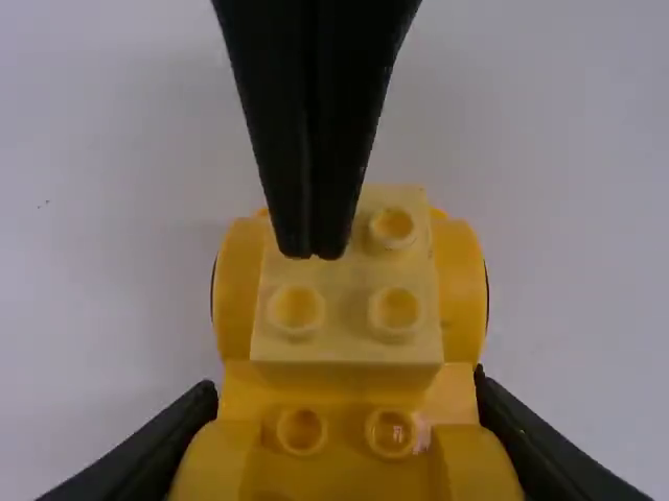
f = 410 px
1. Checking: how far is the surface at (632, 404) from the surface at (405, 222)? Tell me briefly.
Approximately 10.0 cm.
2. how much behind the surface at (490, 426) is the surface at (632, 404)
Tell me briefly.
Something like 4.4 cm.
3. How far is the surface at (405, 222) from where the picture was taken? Tell me briefly.
Estimated at 7.5 cm.
4. How far is the surface at (313, 426) from me, looking through this camera? Tell me briefly.
Around 7.5 cm.
